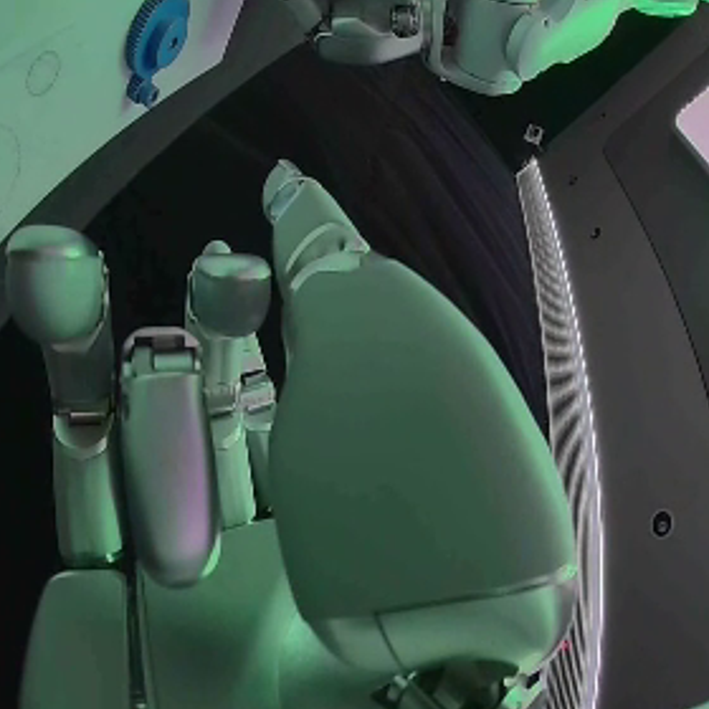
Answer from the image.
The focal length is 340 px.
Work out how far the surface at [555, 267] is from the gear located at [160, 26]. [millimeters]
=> Somewhere around 2293 millimeters.
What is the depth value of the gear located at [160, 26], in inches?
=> The gear located at [160, 26] sits about 6.2 inches away.
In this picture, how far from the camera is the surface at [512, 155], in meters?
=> Around 2.682 meters.
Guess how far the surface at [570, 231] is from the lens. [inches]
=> Its depth is about 78.7 inches.
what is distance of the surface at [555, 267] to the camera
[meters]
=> Roughly 1.948 meters.
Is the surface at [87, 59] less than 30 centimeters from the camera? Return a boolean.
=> True
